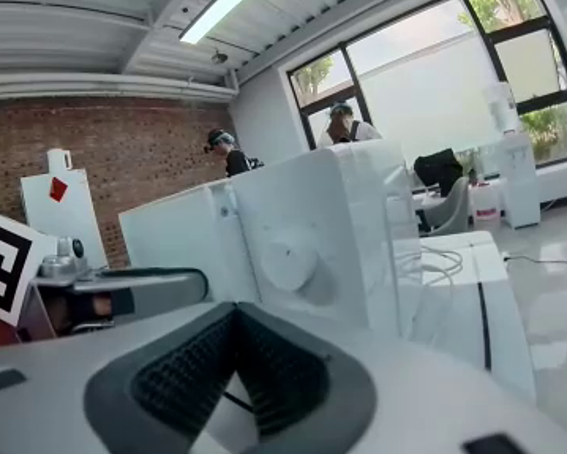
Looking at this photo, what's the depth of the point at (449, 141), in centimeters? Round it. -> 244
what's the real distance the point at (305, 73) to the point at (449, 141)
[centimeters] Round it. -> 206
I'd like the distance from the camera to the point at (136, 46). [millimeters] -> 1627
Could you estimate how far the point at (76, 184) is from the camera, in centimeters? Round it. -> 141
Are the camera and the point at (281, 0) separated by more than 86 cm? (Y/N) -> Y
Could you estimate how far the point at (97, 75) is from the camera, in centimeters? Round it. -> 157
